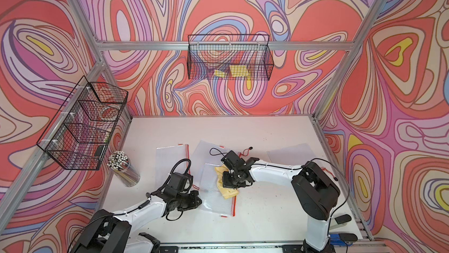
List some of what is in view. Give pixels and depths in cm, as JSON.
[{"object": "blue black handled tool", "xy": [339, 242], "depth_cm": 77.2}, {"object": "yellow sticky note pad", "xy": [237, 70], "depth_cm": 91.5}, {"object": "small yellow sticky note", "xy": [218, 73], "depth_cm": 83.9}]
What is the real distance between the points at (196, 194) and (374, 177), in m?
0.75
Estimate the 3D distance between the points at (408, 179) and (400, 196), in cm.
7.1
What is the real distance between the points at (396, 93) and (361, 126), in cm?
20.5
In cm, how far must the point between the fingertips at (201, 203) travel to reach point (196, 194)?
10.4
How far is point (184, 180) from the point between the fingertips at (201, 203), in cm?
19.7
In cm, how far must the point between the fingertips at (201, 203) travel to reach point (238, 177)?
26.3
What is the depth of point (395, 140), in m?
0.72
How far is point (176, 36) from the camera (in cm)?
90.9
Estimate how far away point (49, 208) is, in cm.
67.0
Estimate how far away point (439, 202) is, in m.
0.59
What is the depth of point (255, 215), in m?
0.86
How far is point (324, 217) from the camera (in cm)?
48.7
